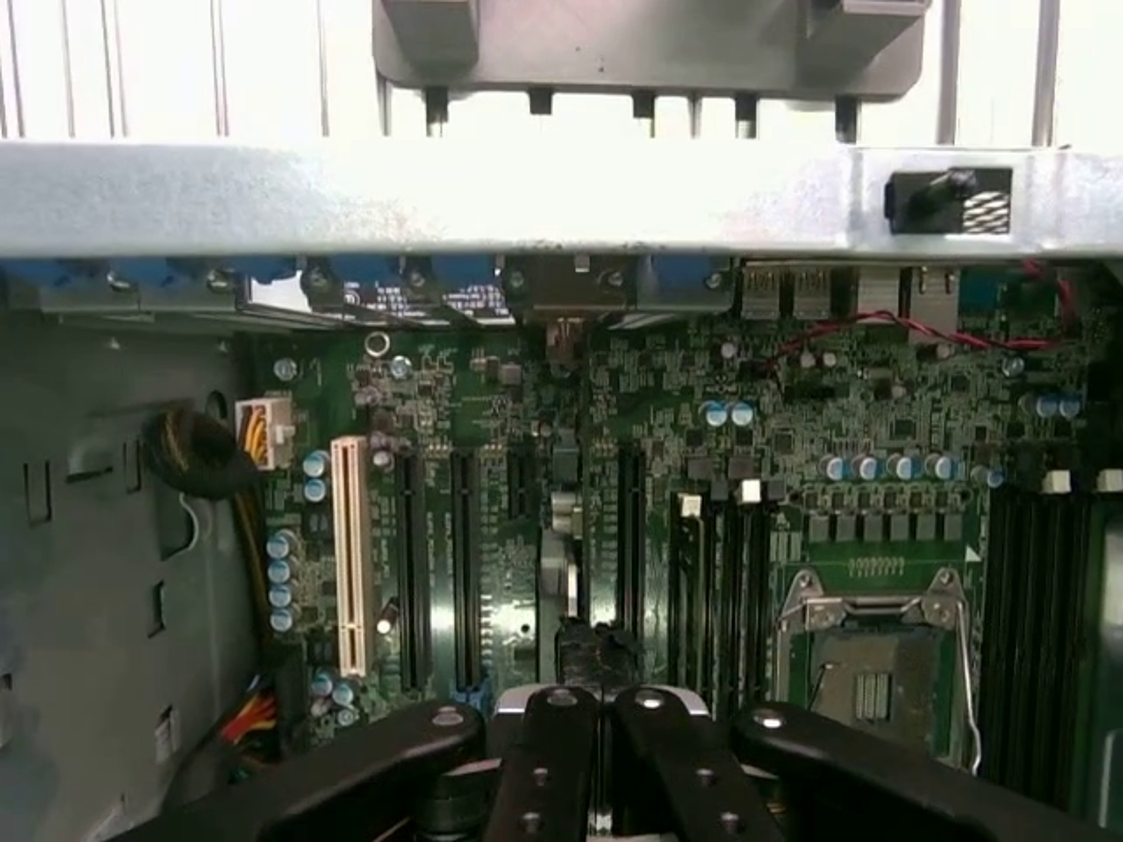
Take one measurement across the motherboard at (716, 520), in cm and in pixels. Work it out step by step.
Physical size ≈ 30.4 cm
Opposite edges: (267, 520), (1071, 520)
Apparent size = 1071 - 267 = 804 px
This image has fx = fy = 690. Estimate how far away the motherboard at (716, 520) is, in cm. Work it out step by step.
Depth = focal length * physical size / apparent size = 690 * 30.4 / 804 = 26.1 cm
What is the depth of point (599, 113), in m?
0.264
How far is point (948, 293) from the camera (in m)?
0.226
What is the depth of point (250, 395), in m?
0.252
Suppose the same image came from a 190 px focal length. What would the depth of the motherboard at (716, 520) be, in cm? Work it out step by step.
Depth = focal length * physical size / apparent size = 190 * 30.4 / 804 = 7.2 cm
